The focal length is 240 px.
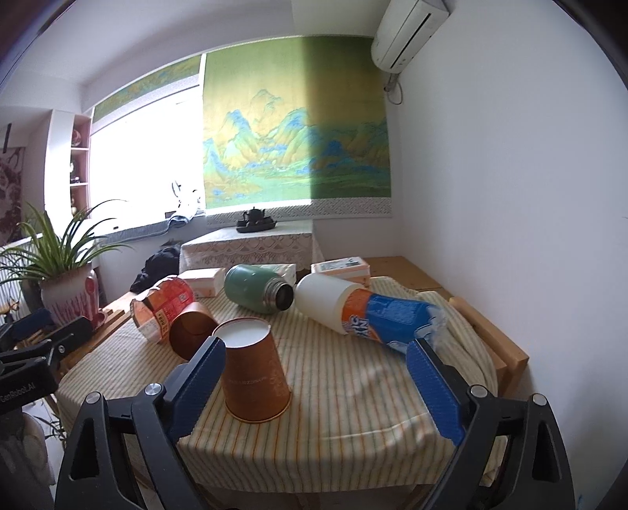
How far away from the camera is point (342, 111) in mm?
1523

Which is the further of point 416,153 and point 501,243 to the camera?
point 416,153

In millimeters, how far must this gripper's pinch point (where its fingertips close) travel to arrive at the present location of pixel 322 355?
177

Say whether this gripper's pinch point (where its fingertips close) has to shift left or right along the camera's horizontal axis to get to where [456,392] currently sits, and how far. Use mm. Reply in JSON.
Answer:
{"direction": "right", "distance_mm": 46}

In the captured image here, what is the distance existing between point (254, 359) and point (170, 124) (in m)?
2.561

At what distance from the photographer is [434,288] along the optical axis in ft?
4.031

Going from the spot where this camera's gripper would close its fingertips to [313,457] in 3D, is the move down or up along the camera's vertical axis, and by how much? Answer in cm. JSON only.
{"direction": "down", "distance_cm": 11.4}

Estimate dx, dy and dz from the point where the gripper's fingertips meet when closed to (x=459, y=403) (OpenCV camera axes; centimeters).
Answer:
(4.5, 0.5, -7.0)

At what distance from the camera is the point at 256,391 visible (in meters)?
0.187

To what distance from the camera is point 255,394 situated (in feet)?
0.612

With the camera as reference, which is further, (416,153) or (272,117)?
(272,117)

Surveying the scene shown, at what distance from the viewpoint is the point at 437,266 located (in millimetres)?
1282

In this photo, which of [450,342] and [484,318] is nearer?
[450,342]

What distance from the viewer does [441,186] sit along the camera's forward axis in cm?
113.3

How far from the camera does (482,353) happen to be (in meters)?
0.265

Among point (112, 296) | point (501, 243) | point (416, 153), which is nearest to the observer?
point (501, 243)

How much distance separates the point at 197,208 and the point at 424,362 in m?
2.129

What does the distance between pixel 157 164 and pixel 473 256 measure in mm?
2713

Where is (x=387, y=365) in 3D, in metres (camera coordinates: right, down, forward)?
(0.082, 0.107, 0.254)

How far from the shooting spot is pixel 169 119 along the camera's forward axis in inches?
67.12

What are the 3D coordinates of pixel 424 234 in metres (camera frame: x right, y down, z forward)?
(0.700, -0.241, 1.433)

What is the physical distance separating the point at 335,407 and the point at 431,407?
158 mm

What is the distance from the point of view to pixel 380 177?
1.692m

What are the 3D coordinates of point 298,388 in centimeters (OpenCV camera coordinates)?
(-1.8, 12.4, 23.7)

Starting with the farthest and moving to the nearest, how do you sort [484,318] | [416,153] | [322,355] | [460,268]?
[416,153]
[460,268]
[484,318]
[322,355]

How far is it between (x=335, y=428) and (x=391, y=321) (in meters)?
0.133

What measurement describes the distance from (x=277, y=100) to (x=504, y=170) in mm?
1602
